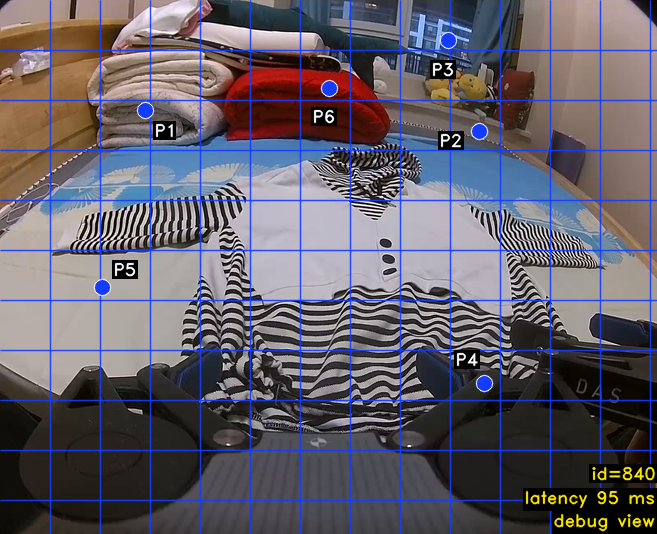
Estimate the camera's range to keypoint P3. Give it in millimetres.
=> about 1718 millimetres
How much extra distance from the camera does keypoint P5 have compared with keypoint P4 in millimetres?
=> about 219 millimetres
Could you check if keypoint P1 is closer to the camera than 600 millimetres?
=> no
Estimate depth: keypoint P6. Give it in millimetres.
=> about 812 millimetres
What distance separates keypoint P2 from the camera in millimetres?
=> about 1440 millimetres
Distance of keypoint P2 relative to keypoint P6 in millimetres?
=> about 1088 millimetres
